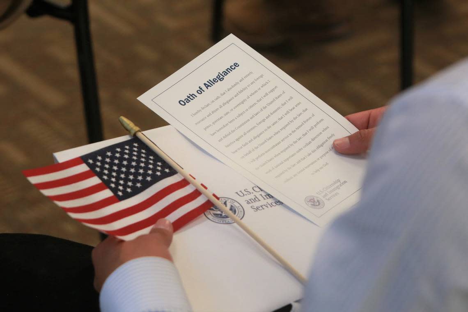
the white flagpole @ (210, 196) depth estimate: 83.9 centimeters
the spot at pixel (311, 215) depth estimate: 84.5 centimeters
the american flag @ (120, 190) depth estimate: 84.7 centimeters
